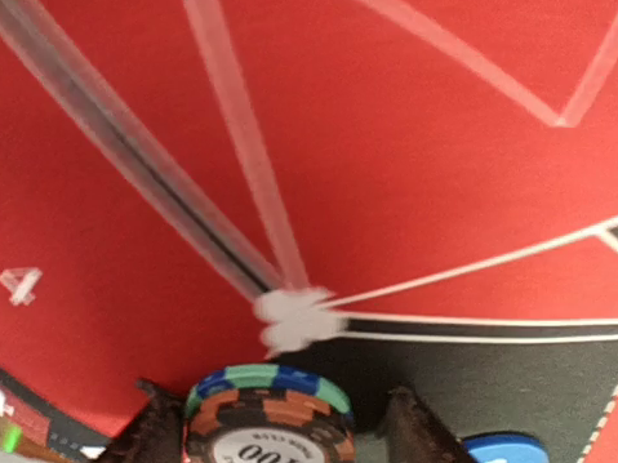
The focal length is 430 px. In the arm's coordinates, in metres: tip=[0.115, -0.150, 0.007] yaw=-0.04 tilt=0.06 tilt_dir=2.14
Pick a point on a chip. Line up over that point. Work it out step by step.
Chip: pixel (258, 437)
Where the gripper would land: (287, 413)
Error right in the image ≈ -0.005 m
Error up in the image ≈ 0.003 m
Image right, in the arm's axes = (cos(yaw), sin(yaw)) = (cos(-0.04), sin(-0.04)) = (0.999, -0.040)
Image up, in the arm's axes = (-sin(yaw), cos(yaw)) = (0.040, 0.999)
Move = error right × image right + error up × image up = -0.005 × (0.999, -0.040) + 0.003 × (0.040, 0.999) = (-0.005, 0.003) m
Target = tip + move = (0.115, -0.150) + (-0.005, 0.003) = (0.110, -0.147) m
Distance to move = √((-0.005)² + 0.003²) = 0.006 m
Already lined up (within 0.02 m)? 0.006 < 0.02, so yes
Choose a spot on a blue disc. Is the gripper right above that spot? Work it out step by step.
Blue disc: pixel (512, 457)
Where the gripper would land: (287, 413)
Error right in the image ≈ 0.064 m
Error up in the image ≈ -0.021 m
Image right, in the arm's axes = (cos(yaw), sin(yaw)) = (cos(-0.04), sin(-0.04)) = (0.999, -0.040)
Image up, in the arm's axes = (-sin(yaw), cos(yaw)) = (0.040, 0.999)
Move = error right × image right + error up × image up = 0.064 × (0.999, -0.040) + (-0.021) × (0.040, 0.999) = (0.063, -0.024) m
Target = tip + move = (0.115, -0.150) + (0.063, -0.024) = (0.178, -0.174) m
Distance to move = √(0.063² + (-0.024)²) = 0.067 m
Lined up (within 0.02 m)? 0.067 ≥ 0.02, so no
